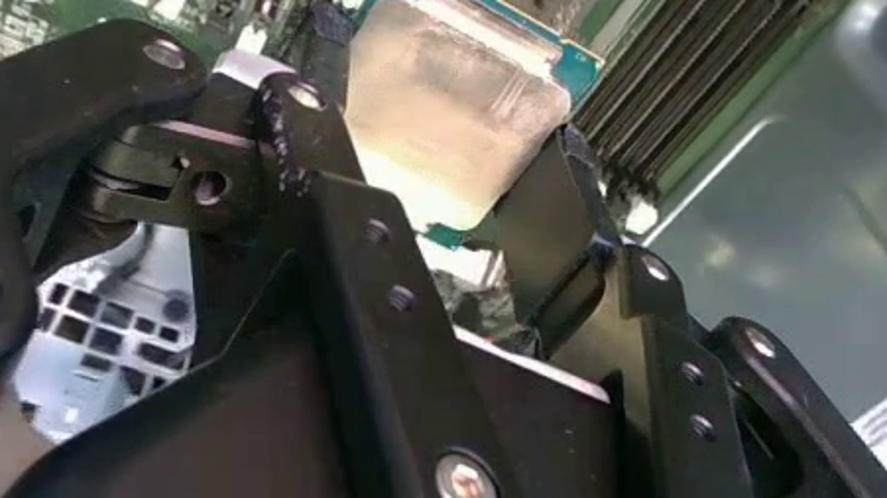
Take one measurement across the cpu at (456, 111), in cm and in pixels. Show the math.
Physical size: about 4.1 cm
Edge pixels: (349, 50), (531, 155)
Size in pixels = sqrt((531 - 349)^2 + (155 - 50)^2) = 210 px
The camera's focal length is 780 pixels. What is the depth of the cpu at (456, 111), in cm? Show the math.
Distance = focal length * physical size / size in pixels = 780 * 4.1 / 210 = 15.2 cm
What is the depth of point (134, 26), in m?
0.11
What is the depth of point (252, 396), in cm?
6.8
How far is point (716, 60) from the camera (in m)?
0.23
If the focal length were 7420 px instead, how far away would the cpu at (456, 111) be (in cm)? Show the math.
Distance = focal length * physical size / size in pixels = 7420 * 4.1 / 210 = 144.9 cm
